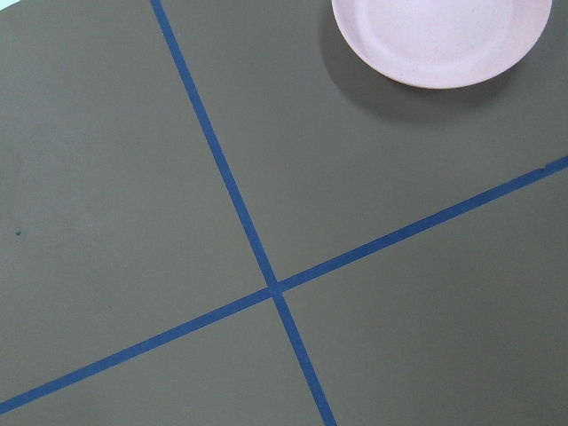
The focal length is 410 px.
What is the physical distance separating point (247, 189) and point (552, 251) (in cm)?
28.4

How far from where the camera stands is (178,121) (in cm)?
41.5

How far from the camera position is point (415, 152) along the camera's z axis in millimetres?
390

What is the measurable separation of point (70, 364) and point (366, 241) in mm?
305

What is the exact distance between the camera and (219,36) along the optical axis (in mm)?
423

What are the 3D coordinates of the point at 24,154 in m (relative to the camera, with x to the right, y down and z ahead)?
(-0.269, -0.062, 0.426)

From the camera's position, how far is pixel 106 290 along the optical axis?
0.400 meters

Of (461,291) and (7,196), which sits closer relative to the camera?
(461,291)

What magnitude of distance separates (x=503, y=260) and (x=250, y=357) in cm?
24.5

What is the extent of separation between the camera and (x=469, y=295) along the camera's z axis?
1.211 feet

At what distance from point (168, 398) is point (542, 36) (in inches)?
19.42

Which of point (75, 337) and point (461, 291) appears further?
point (75, 337)

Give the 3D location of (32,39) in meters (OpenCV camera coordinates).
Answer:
(-0.272, -0.189, 0.443)

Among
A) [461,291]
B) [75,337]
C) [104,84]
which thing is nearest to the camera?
[461,291]

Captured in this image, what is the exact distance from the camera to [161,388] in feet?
1.259

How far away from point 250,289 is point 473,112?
0.269 meters

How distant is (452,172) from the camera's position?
0.384m

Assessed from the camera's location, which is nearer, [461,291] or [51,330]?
[461,291]

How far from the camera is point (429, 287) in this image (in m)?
0.373

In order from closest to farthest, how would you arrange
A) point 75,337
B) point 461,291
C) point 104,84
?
1. point 461,291
2. point 75,337
3. point 104,84

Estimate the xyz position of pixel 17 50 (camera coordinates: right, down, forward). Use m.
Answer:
(-0.288, -0.178, 0.443)

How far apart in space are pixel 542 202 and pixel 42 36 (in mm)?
532

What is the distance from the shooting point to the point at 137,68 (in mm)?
427
